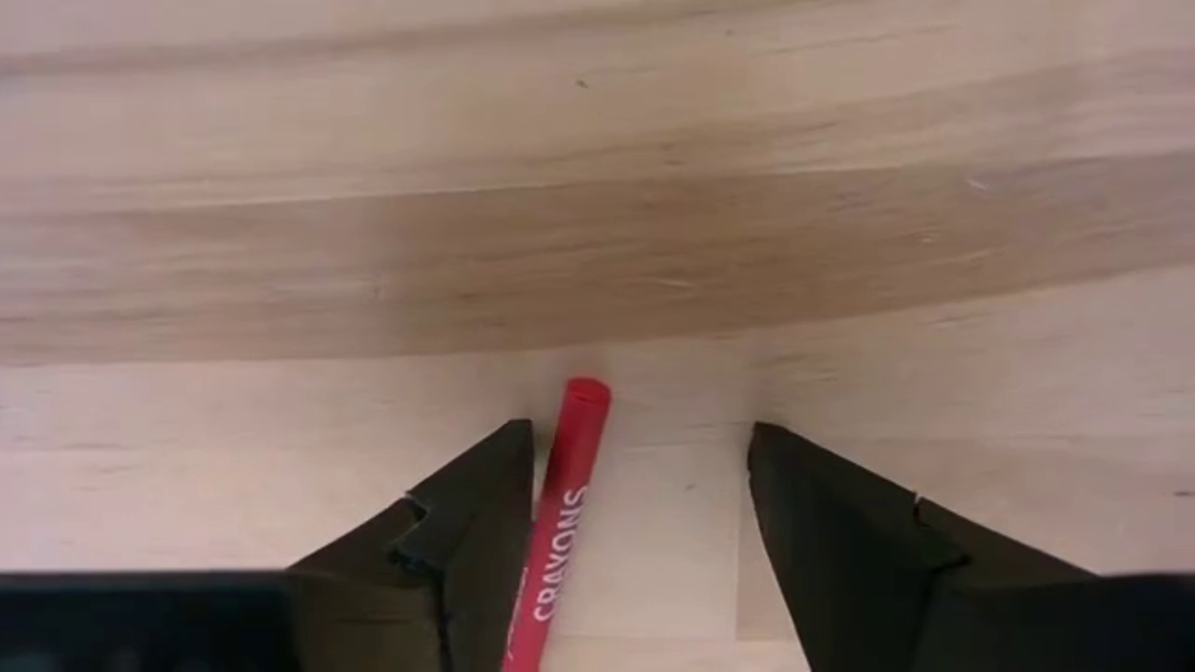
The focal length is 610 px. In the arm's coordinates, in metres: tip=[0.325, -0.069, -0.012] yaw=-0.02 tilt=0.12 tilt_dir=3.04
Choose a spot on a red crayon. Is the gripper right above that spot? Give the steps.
Red crayon: at (557, 532)
Going straight down, the gripper lands at: (650, 443)
Gap right in the picture: about -0.016 m
Gap up in the picture: about -0.014 m
Picture right, in the arm's axes = (cos(yaw), sin(yaw)) = (cos(-0.02), sin(-0.02)) = (1.000, -0.020)
Picture up, in the arm's axes = (-sin(yaw), cos(yaw)) = (0.020, 1.000)
Move = gap right * picture right + gap up * picture up = -0.016 * (1.000, -0.020) + (-0.014) * (0.020, 1.000) = (-0.016, -0.014) m
New position = tip + move = (0.325, -0.069) + (-0.016, -0.014) = (0.309, -0.083) m
Distance to move = sqrt((-0.016)^2 + (-0.014)^2) = 0.021 m
Lined up (within 0.02 m)? 0.021 >= 0.02, so no
